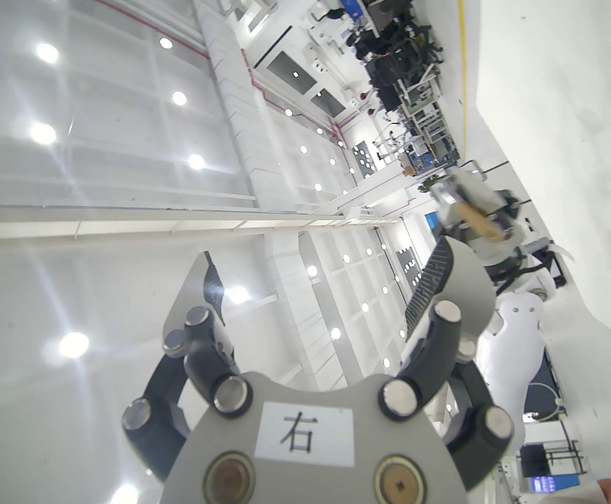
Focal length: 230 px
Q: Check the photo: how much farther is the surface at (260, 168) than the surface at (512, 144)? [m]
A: 4.30m.
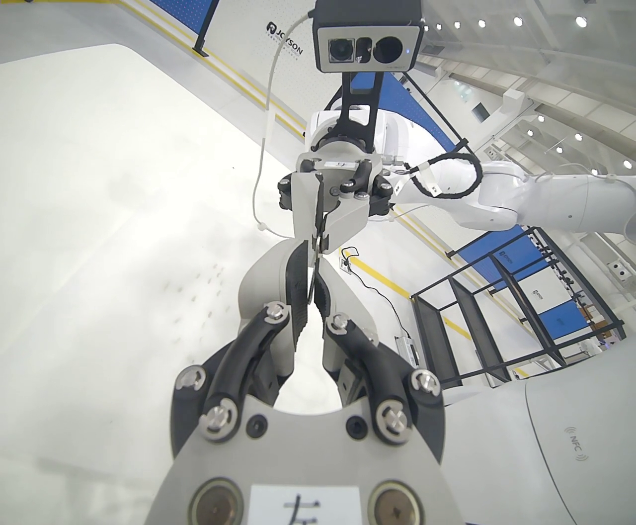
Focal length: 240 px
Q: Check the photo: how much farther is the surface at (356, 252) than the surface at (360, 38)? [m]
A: 1.96m.
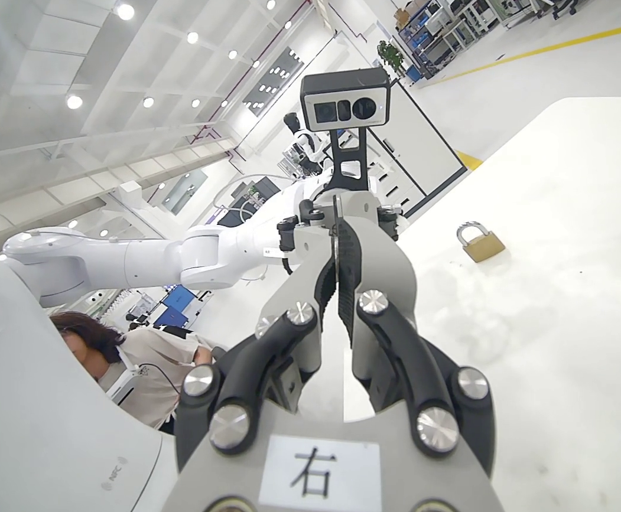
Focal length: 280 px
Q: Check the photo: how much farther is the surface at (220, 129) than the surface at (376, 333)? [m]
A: 6.07m.
